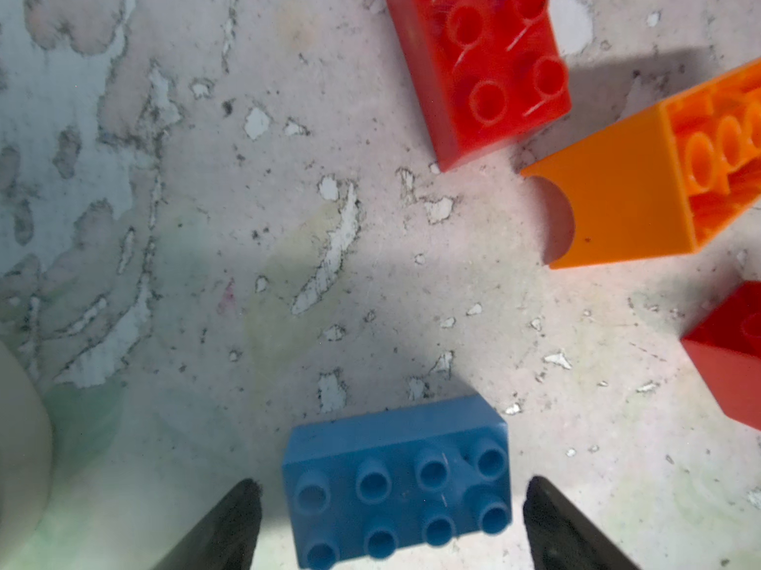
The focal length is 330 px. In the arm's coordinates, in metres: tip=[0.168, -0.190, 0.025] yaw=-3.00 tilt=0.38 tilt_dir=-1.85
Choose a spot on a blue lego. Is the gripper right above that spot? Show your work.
Blue lego: at (397, 481)
Spot straight below the gripper: (391, 483)
Offset right in the image ~ 0.001 m
Offset up in the image ~ 0.006 m
Image right, in the arm's axes = (cos(yaw), sin(yaw)) = (cos(-3.00), sin(-3.00)) = (-0.990, -0.141)
Image up, in the arm's axes = (-sin(yaw), cos(yaw)) = (0.141, -0.990)
Move = offset right * image right + offset up * image up = 0.001 * (-0.990, -0.141) + 0.006 * (0.141, -0.990) = (0.000, -0.006) m
Goal = tip + move = (0.168, -0.190) + (0.000, -0.006) = (0.168, -0.196) m
Length of the move = sqrt(0.000**2 + (-0.006)**2) = 0.006 m
Lined up (within 0.02 m)? 0.006 < 0.02, so yes
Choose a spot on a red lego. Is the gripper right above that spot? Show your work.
Red lego: at (481, 68)
Spot straight below the gripper: (391, 483)
Offset right in the image ~ 0.021 m
Offset up in the image ~ 0.103 m
Image right, in the arm's axes = (cos(yaw), sin(yaw)) = (cos(-3.00), sin(-3.00)) = (-0.990, -0.141)
Image up, in the arm's axes = (-sin(yaw), cos(yaw)) = (0.141, -0.990)
Move = offset right * image right + offset up * image up = 0.021 * (-0.990, -0.141) + 0.103 * (0.141, -0.990) = (-0.006, -0.105) m
Goal = tip + move = (0.168, -0.190) + (-0.006, -0.105) = (0.162, -0.295) m
Length of the move = sqrt((-0.006)**2 + (-0.105)**2) = 0.105 m
Lined up (within 0.02 m)? 0.105 >= 0.02, so no
